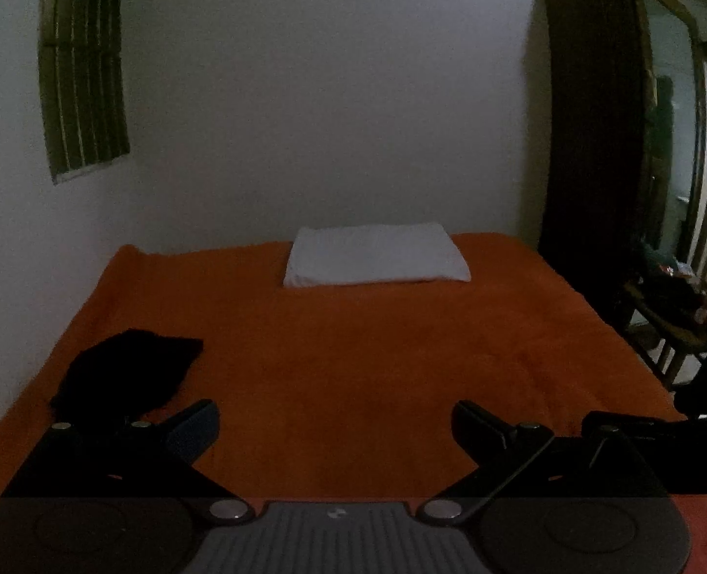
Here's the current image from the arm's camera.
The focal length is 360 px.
Query: From this vantage point, how far off is pixel <408, 112> (m)? Reply in plain English.
Result: The distance between the camera and pixel <408, 112> comes out to 1.48 metres.
Query: What's the range from the camera to pixel <637, 371> (m)? Reply in plain English.
Result: Pixel <637, 371> has a depth from the camera of 0.74 metres.
Query: Can you estimate how far the orange bedspread at <349, 369> is from pixel <198, 79> (m)? Reply in plain English. Answer "none" if you can't see it.
Result: A straight line from pixel <198, 79> to the orange bedspread at <349, 369> would be 1.36 metres long.
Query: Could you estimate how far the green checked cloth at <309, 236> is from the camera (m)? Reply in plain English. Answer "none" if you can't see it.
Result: none
